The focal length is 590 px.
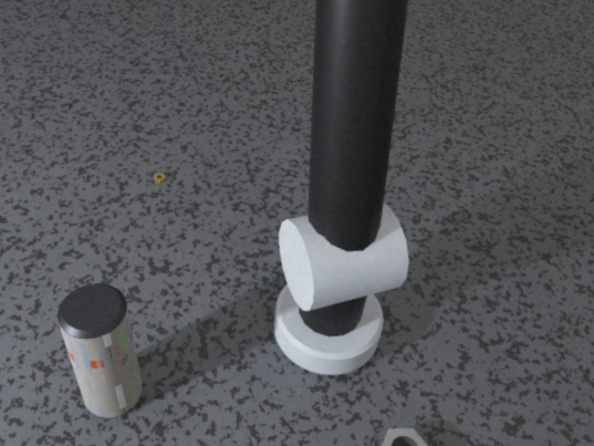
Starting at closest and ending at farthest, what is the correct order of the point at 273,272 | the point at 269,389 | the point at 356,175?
the point at 356,175 < the point at 269,389 < the point at 273,272

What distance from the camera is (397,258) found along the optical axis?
514 millimetres

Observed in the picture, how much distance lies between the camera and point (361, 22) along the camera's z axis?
1.267ft

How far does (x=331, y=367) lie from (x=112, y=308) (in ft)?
0.736

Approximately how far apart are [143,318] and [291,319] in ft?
0.519

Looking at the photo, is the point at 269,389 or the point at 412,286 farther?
the point at 412,286

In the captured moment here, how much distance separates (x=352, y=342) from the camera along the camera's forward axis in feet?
1.887

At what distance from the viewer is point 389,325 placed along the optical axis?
63.6cm

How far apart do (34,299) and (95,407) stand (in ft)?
0.536

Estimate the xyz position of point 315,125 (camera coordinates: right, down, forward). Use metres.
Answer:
(0.014, -0.075, 0.450)

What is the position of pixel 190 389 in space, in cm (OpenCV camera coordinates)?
(-10.2, 15.8, 56.3)

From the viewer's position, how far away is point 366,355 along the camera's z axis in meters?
0.584

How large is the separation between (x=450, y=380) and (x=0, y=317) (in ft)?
1.518

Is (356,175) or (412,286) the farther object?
(412,286)

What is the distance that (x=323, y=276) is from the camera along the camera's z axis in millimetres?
492

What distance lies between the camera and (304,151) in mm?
839

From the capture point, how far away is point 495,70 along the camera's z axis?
104.9 centimetres
